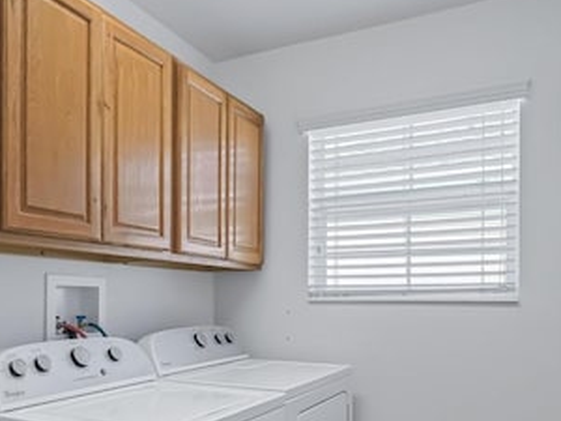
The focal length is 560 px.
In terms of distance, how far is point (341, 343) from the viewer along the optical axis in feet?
8.69

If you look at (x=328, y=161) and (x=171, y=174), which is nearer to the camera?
(x=171, y=174)

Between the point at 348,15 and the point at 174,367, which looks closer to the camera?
the point at 174,367

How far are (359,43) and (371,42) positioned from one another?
54 millimetres

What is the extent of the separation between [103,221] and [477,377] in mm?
1698

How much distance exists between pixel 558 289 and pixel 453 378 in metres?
0.56

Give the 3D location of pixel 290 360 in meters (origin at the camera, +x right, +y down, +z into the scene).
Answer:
(0.05, 0.76, 2.74)

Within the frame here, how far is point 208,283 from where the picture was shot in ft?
9.75

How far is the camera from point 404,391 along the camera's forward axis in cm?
250

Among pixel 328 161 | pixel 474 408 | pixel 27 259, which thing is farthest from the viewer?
pixel 328 161

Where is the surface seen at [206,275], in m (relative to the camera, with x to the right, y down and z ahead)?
(-0.40, 0.36, 2.97)

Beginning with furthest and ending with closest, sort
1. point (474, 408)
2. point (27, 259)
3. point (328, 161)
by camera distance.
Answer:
point (328, 161), point (474, 408), point (27, 259)

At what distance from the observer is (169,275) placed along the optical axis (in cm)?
264

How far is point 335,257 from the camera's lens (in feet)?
9.05

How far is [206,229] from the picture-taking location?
234 cm

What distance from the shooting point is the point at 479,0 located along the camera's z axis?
2.65 metres

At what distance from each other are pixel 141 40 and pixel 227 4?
675mm

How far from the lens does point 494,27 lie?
2.61 meters

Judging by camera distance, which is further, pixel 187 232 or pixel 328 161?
pixel 328 161

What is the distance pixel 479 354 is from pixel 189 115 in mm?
1586

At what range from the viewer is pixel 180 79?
224 centimetres

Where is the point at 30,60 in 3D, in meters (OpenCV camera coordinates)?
(-0.69, -0.40, 1.56)

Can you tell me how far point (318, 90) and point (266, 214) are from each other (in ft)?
2.15
